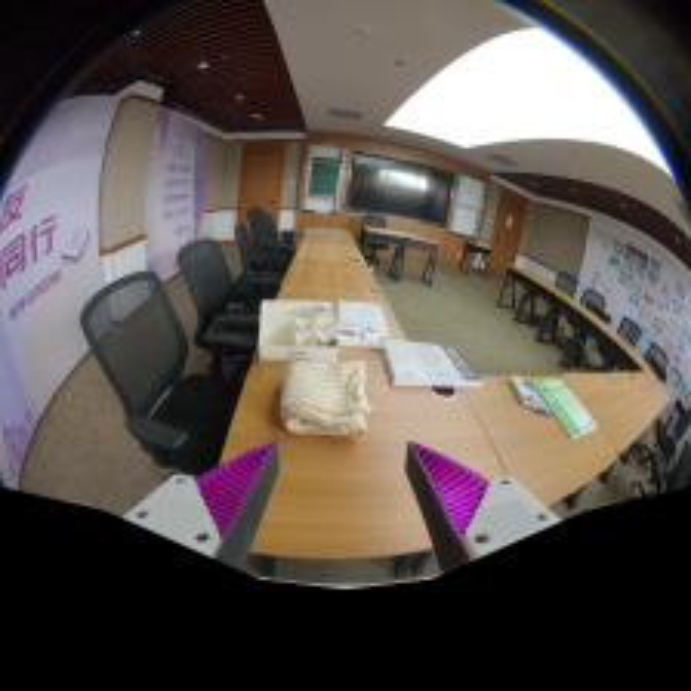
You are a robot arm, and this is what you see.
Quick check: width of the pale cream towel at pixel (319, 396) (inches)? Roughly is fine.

around 7 in

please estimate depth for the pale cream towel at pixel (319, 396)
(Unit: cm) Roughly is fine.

around 54 cm

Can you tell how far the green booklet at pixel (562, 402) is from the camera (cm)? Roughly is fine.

around 68 cm

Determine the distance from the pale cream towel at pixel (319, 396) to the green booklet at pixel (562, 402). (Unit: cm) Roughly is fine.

around 82 cm

